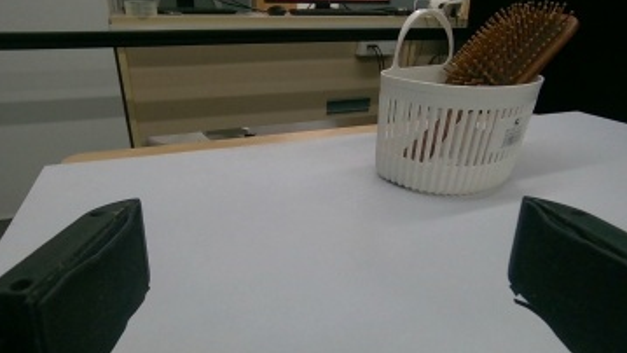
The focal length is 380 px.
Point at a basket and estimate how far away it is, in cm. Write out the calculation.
Pixel: (449, 126)
Edges: (381, 85), (523, 134)
Span in pixels = sqrt((523 - 381)**2 + (134 - 85)**2) = 150 px
Real span ~ 13.4 cm
Depth = focal length * real span / span in pixels = 380 * 13.4 / 150 = 33.9 cm
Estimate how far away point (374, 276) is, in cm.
24.6
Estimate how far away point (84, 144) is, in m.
1.327
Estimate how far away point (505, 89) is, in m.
0.306
